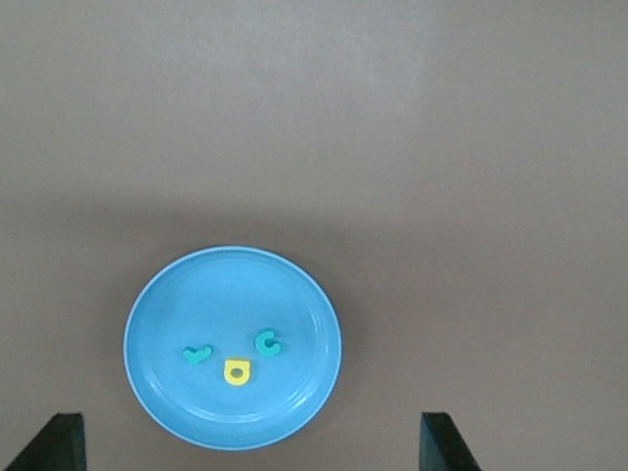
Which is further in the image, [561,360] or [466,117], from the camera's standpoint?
[561,360]

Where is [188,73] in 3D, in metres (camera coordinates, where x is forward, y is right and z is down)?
(0.488, -0.111, -0.142)

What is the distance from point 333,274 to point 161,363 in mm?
181

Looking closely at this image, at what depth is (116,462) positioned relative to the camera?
558 mm

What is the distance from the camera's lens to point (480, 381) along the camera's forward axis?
57.2cm

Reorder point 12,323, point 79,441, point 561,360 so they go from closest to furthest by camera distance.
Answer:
point 79,441 → point 12,323 → point 561,360

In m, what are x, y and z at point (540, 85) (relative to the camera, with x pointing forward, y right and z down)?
(0.517, 0.206, -0.137)

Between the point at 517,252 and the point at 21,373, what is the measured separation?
19.12 inches

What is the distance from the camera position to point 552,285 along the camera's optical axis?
0.558 metres

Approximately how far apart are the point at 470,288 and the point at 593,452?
225 millimetres

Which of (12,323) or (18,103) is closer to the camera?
(18,103)

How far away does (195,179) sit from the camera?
50.8 centimetres

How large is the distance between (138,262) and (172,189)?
0.248 feet

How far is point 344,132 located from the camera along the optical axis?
1.676 ft

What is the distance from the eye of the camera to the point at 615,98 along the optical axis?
0.526 meters

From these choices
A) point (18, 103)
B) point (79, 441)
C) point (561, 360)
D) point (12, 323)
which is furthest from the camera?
point (561, 360)

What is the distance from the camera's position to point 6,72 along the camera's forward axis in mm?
474

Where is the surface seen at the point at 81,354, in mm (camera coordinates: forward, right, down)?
(532, -221, 113)

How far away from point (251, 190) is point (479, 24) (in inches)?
9.93

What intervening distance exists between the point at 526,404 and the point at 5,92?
0.573 m

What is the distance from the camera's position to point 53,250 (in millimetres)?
510

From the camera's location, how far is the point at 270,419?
21.57 inches

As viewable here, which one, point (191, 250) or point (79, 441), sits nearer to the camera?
point (79, 441)
